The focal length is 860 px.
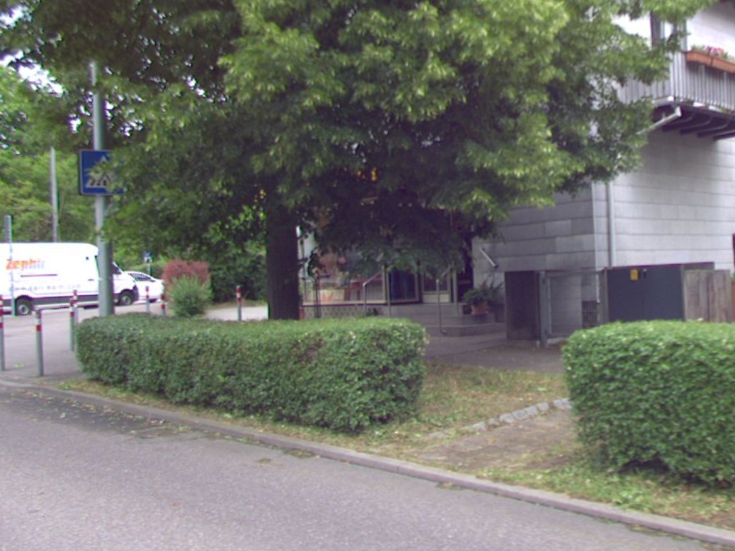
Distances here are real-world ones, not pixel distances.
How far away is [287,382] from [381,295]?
39.8 feet

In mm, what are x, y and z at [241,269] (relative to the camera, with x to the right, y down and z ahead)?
(-4090, -212, 30005)

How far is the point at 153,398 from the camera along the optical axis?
394 inches

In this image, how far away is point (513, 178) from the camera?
841cm

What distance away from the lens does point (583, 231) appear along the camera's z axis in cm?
1430

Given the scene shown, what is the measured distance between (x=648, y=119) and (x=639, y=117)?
14cm

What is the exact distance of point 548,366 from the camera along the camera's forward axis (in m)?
11.4

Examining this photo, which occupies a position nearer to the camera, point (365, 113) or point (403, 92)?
point (403, 92)

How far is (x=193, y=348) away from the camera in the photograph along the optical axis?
9.11 metres

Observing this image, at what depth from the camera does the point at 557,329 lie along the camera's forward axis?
13817 millimetres

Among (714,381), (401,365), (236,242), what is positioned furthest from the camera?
(236,242)

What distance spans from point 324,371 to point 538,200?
8.74ft

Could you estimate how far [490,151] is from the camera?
8.26 metres

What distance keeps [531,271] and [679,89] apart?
4085 millimetres

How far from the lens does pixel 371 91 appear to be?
803cm

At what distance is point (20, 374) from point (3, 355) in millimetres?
4004

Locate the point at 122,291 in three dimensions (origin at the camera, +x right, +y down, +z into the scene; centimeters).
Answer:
(-916, 57, 3471)

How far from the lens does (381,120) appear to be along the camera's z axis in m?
8.50

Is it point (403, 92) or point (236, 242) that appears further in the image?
point (236, 242)

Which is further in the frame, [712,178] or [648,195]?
[712,178]

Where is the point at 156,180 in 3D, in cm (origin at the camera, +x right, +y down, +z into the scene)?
(-216, -97, 947)

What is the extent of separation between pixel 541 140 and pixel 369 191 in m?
2.72

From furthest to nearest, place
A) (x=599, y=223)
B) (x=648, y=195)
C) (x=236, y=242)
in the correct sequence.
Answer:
(x=648, y=195) → (x=599, y=223) → (x=236, y=242)
